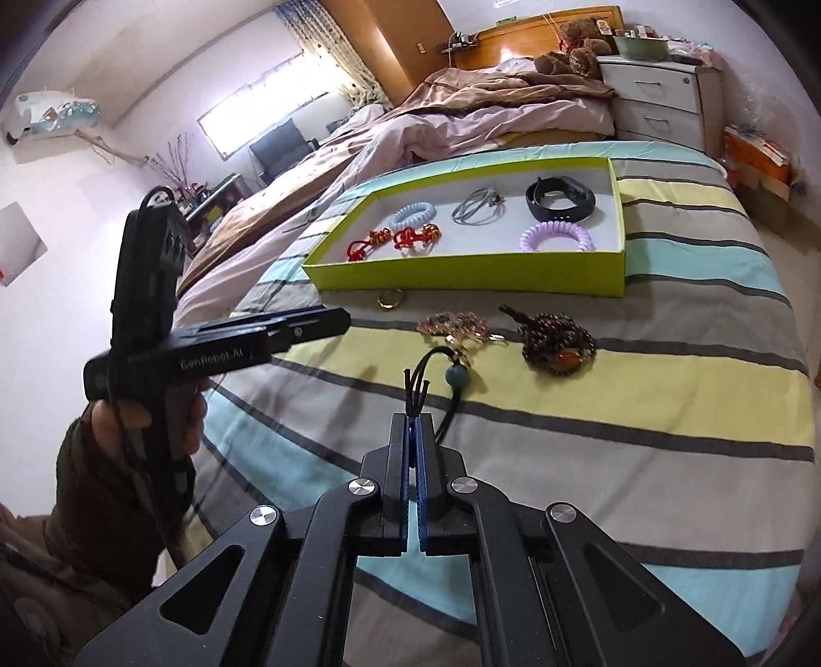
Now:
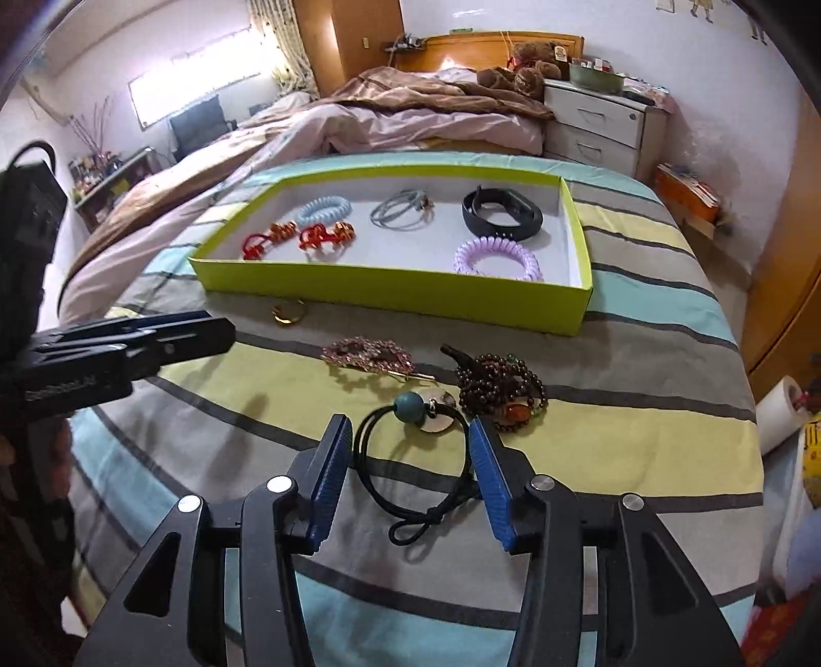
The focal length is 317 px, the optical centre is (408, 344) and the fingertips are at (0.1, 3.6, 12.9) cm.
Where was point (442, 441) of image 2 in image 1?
[508, 384]
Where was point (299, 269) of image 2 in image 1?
[396, 263]
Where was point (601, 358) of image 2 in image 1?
[645, 313]
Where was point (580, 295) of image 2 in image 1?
[616, 258]
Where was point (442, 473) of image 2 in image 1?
[505, 408]
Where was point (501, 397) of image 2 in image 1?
[552, 346]
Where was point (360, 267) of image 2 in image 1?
[443, 256]
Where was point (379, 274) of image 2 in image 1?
[459, 261]
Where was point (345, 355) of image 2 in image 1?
[434, 326]
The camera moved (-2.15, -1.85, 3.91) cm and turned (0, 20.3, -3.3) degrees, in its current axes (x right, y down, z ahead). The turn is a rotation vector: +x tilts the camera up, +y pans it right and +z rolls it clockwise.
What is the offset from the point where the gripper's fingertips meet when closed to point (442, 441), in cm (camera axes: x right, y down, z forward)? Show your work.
Same point in image 1: (508, 384)
Lens distortion: small
With the camera's turn undone = (508, 384) rotated by (0, -20.3, 3.3) degrees = (390, 385)
Parallax in y = 385 − 441 = -56 px
Pixels from centre = 385 − 344 = 41 px
Depth = (focal length × move down − pixels from centre × move ahead) / parallax = (317 × (-1.85) − 41 × 3.91) / (-56) = (-586.45 − 160.31) / (-56) = -746.76 / (-56) = 13.3 cm
Right of the camera = (x − centre x) × depth / focal length = (442 − 408) × 13.3 / 317 = 1.4 cm
Down from the camera = (y − centre y) × depth / focal length = (441 − 344) × 13.3 / 317 = 4.1 cm
Offset = (right, down, depth) − fingertips = (1.4, 4.1, 13.3) − (0.1, 3.6, 12.9) = (1.3, 0.5, 0.4) cm
Would the fingertips close on that exact spot? yes
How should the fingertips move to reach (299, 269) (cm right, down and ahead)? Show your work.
Same point in image 1: (396, 263)
Lens distortion: too large to triangulate
Depth ≈ 17.1 cm
Right of the camera ≈ -6.2 cm
Down from the camera ≈ -4.3 cm
Offset = (right, down, depth) − fingertips = (-6.2, -4.3, 17.1) − (0.1, 3.6, 12.9) = (-6.3, -7.9, 4.2) cm
Would the fingertips close on that exact spot? no
